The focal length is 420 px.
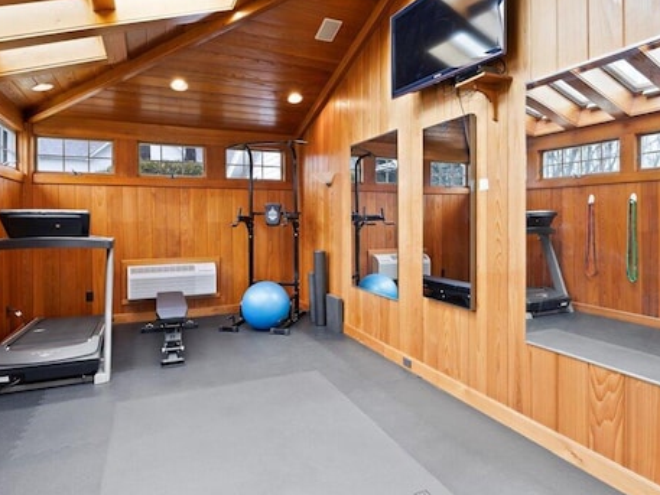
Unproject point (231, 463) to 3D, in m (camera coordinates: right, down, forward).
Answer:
(-0.51, 1.12, 2.25)

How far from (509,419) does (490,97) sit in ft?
6.55

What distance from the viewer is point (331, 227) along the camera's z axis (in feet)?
16.4

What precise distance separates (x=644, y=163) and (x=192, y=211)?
480 cm

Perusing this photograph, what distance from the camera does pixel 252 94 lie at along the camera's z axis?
15.7 ft

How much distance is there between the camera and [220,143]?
5584mm

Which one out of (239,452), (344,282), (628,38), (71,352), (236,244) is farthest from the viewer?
(236,244)

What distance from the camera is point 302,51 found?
4.19m

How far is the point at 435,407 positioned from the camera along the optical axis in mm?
2910

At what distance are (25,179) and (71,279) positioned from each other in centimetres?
122

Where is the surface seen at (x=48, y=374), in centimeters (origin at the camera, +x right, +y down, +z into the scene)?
(-215, 96, 326)

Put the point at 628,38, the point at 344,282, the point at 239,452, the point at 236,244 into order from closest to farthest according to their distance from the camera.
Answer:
the point at 628,38, the point at 239,452, the point at 344,282, the point at 236,244

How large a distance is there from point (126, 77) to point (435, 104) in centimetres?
295

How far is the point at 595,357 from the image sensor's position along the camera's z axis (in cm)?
220

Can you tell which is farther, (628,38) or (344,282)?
(344,282)

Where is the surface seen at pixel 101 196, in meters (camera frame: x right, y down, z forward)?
(-2.75, -0.62, 5.03)

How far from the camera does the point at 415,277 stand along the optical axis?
3572 mm

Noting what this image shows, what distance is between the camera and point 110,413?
286 cm

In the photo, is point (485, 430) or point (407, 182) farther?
point (407, 182)

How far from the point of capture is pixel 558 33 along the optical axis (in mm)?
2250

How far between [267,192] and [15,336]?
328 centimetres

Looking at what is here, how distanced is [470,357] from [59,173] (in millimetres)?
4769
